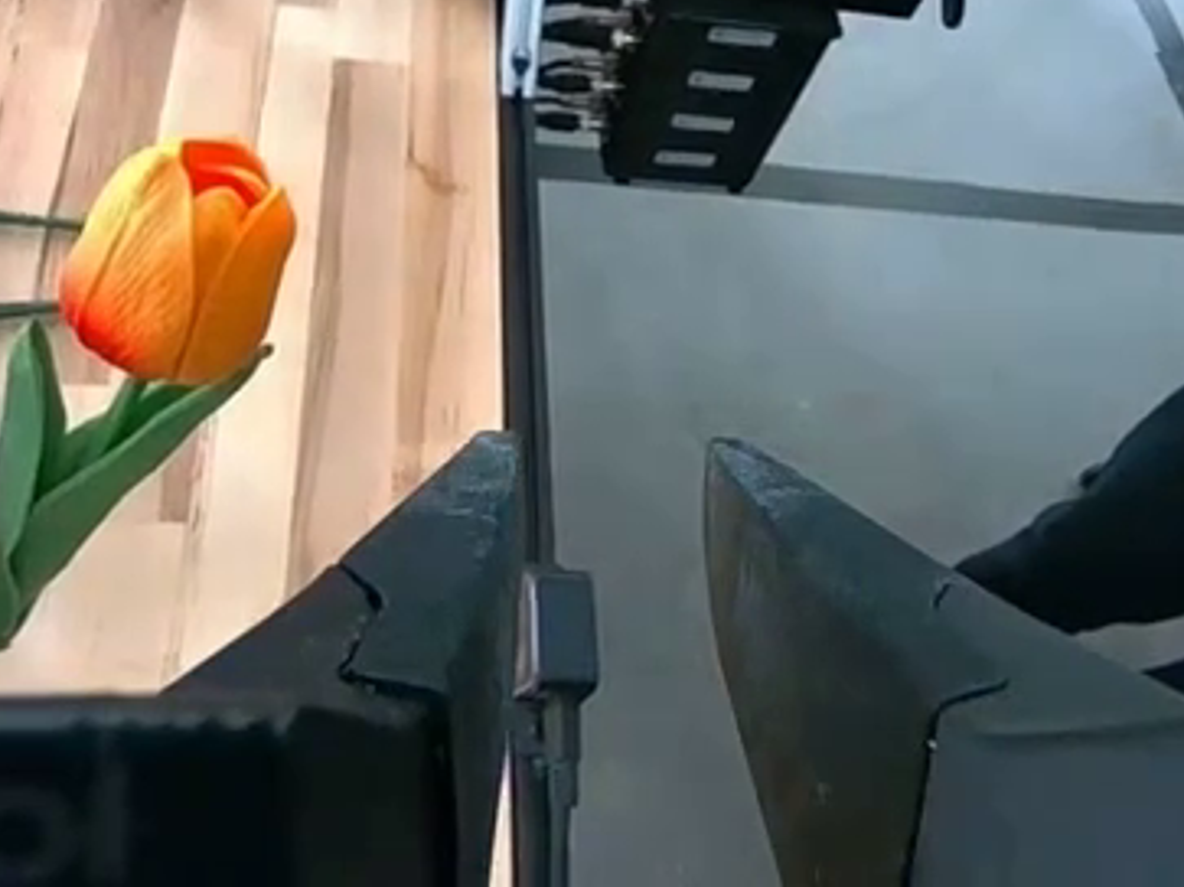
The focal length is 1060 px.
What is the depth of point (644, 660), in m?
1.328
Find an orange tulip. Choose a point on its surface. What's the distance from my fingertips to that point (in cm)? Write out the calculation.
Where the fingertips would meet: pixel (626, 493), depth ≈ 11.0 cm
Orange tulip: pixel (177, 259), depth ≈ 16.4 cm
Ahead = object depth - fingertip depth = 16.4 - 11.0 = 5.4 cm
Right of the fingertips ≈ -6.4 cm
Down from the fingertips ≈ -2.7 cm
Distance = √(ahead² + right² + down²) = √(5.4² + (-6.4)² + (-2.7)²) = 8.8 cm
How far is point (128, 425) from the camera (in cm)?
19.8
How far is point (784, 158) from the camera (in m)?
1.820
